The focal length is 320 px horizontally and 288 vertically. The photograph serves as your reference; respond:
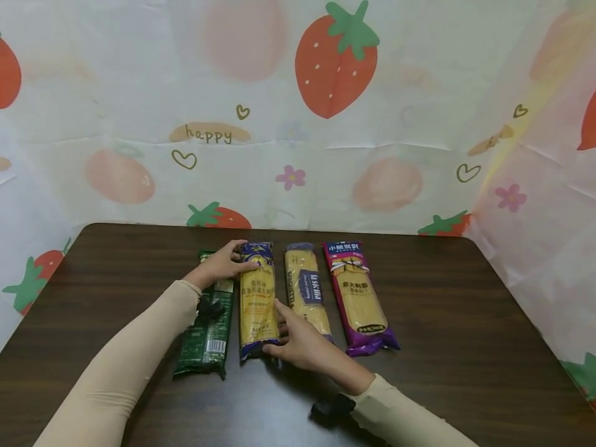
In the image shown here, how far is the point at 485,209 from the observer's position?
0.839 m

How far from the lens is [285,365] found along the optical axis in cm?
56.4

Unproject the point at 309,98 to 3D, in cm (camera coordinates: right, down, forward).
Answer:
(1.9, -25.4, 59.0)

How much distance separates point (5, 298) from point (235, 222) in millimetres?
490

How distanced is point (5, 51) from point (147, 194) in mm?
362

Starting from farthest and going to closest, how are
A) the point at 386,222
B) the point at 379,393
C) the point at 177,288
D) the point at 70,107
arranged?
the point at 386,222, the point at 70,107, the point at 177,288, the point at 379,393

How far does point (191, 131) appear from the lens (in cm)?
60.7

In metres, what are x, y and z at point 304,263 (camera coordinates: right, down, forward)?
(0.013, 0.099, 0.714)

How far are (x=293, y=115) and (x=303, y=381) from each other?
53.7 cm

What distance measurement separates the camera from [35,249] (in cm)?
58.4

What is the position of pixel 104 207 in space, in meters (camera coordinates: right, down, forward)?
(-0.478, -0.044, 0.742)

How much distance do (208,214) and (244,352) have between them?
0.386 metres

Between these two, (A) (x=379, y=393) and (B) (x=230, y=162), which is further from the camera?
(B) (x=230, y=162)

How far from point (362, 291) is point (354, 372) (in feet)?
0.765

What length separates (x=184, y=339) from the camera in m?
0.548

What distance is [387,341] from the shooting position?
60.3cm

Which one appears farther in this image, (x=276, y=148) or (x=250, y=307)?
(x=276, y=148)

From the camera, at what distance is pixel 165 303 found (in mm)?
473

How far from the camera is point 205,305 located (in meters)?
0.549

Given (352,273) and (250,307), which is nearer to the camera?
(250,307)

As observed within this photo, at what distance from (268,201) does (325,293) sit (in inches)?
10.74

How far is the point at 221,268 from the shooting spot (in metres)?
0.607

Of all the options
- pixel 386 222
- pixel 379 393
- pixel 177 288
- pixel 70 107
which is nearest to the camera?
pixel 379 393
